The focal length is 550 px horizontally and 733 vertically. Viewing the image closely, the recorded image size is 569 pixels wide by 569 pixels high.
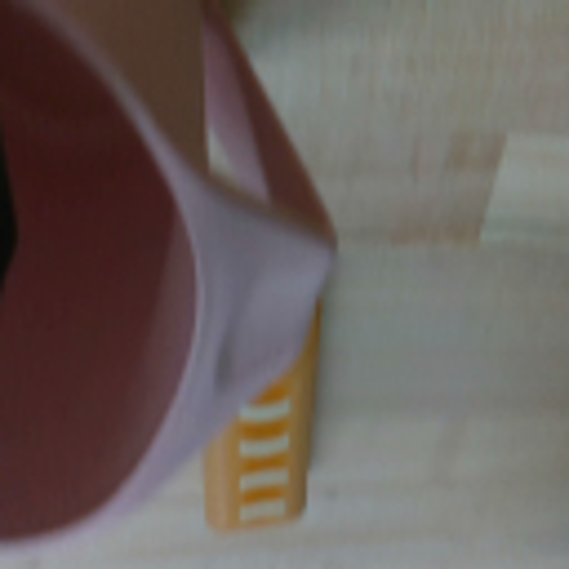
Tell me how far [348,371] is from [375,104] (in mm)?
103

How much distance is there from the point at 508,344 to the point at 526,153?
8.3cm

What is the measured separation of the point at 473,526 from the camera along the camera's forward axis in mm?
345

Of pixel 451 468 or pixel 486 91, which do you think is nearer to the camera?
pixel 486 91

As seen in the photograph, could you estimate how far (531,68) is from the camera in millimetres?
198

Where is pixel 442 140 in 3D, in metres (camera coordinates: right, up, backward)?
(0.058, 0.040, -0.206)

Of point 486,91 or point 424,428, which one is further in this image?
point 424,428

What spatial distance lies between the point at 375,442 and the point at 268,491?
0.230 ft

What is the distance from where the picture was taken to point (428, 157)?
0.683 ft

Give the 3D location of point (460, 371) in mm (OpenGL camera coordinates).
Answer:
(87, -33, -273)

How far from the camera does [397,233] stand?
0.224 metres

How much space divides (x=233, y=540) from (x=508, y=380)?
0.533ft

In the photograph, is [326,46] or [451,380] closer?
[326,46]

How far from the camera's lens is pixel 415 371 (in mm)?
268

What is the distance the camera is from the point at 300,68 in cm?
18.3

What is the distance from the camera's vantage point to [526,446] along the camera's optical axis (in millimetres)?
313

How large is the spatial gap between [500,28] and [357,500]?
0.202m

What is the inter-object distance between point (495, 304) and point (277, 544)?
16.0cm

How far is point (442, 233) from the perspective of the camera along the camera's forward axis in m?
0.227

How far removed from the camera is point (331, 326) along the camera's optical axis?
0.244 meters

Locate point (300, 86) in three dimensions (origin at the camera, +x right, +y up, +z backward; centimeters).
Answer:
(0.5, 5.0, -18.6)
